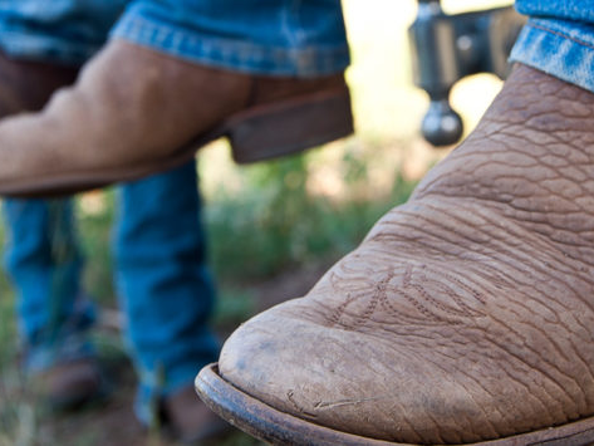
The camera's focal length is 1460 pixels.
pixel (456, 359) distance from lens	67 cm
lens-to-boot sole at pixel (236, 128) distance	102 cm
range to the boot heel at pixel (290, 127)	102 cm
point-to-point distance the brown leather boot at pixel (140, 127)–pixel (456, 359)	37 cm
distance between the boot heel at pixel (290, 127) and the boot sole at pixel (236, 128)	4 cm
